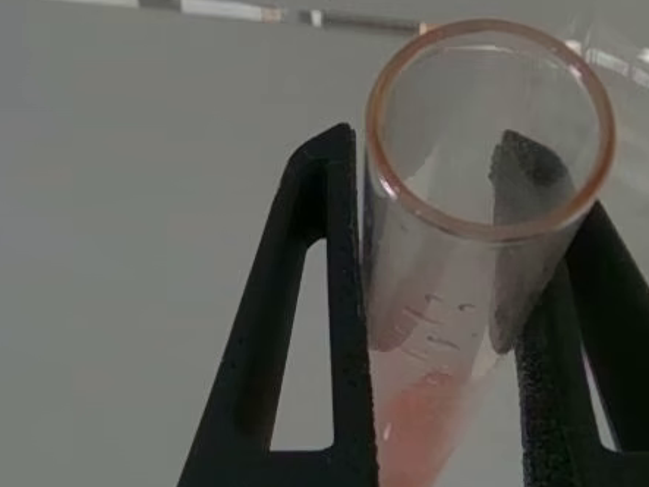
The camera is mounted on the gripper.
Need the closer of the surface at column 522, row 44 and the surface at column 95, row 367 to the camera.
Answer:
The surface at column 522, row 44.
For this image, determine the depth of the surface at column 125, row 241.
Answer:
43.8 centimeters.
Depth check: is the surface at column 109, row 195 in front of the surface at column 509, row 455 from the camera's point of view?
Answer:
Yes.
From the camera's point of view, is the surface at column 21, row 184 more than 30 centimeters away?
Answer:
Yes.
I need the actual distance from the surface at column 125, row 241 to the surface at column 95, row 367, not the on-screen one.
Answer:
6.4 centimeters.
